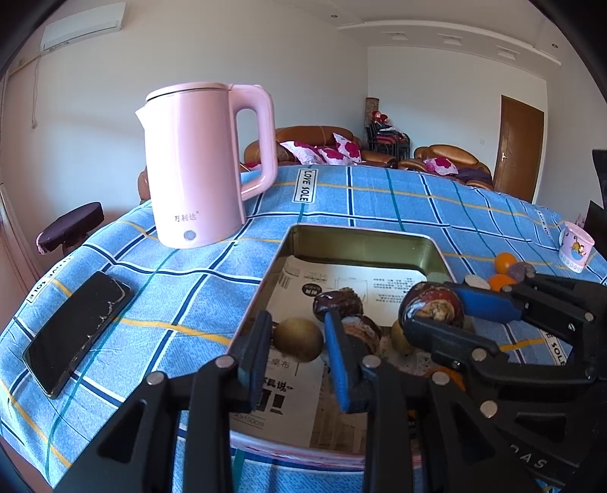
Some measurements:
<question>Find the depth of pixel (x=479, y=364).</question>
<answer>6.2 cm</answer>
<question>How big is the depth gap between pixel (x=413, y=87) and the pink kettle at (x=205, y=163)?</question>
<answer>265.4 cm</answer>
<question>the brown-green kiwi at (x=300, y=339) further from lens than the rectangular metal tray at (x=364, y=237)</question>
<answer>No</answer>
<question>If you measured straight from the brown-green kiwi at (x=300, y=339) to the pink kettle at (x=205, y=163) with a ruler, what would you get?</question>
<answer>24.2 cm</answer>
